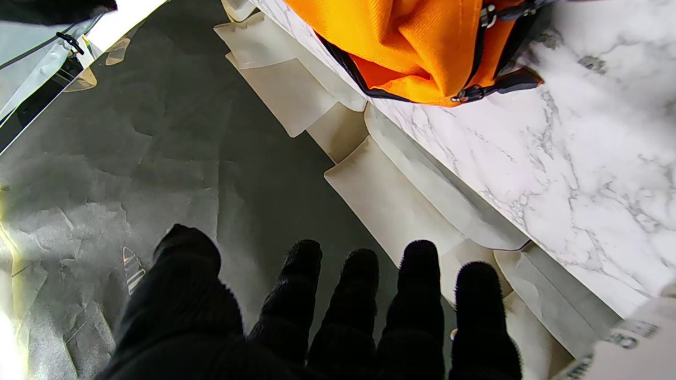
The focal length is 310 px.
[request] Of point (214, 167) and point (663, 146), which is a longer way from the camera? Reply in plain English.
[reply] Point (214, 167) is further away.
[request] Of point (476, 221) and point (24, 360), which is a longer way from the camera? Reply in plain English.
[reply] Point (24, 360) is further away.
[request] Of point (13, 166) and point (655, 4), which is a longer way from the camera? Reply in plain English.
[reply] Point (13, 166) is further away.
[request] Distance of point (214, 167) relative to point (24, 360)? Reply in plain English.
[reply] About 70.9 centimetres apart.
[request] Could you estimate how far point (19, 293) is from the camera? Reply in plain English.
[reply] 78.8 centimetres from the camera.
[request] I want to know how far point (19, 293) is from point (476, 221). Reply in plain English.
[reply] Around 118.4 centimetres.
